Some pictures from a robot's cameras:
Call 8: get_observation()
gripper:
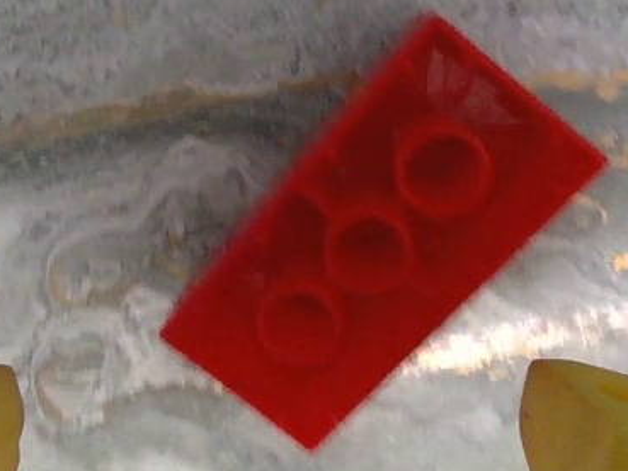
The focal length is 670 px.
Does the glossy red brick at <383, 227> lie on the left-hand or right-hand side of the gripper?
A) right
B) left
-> A) right
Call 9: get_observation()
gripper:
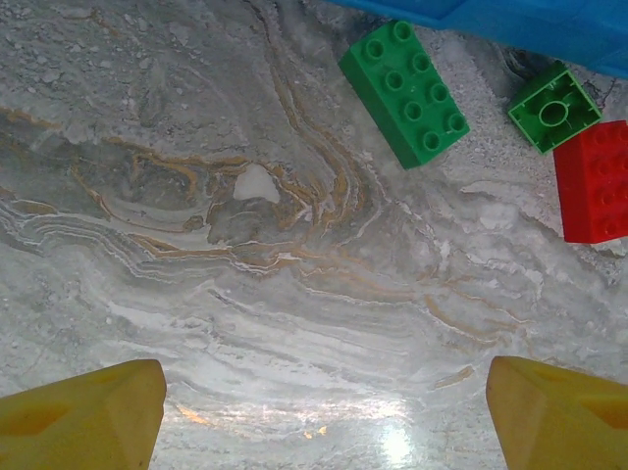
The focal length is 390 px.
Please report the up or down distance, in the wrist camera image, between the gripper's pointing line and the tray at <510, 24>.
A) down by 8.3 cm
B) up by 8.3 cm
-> B) up by 8.3 cm
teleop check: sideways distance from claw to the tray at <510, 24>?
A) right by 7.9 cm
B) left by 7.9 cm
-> A) right by 7.9 cm
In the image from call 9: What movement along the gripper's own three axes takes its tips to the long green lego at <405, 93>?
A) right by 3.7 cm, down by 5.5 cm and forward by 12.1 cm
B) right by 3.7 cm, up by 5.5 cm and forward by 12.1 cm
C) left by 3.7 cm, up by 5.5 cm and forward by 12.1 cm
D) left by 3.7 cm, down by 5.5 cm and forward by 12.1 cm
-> B) right by 3.7 cm, up by 5.5 cm and forward by 12.1 cm
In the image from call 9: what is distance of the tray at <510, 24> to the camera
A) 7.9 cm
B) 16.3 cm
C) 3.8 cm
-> B) 16.3 cm
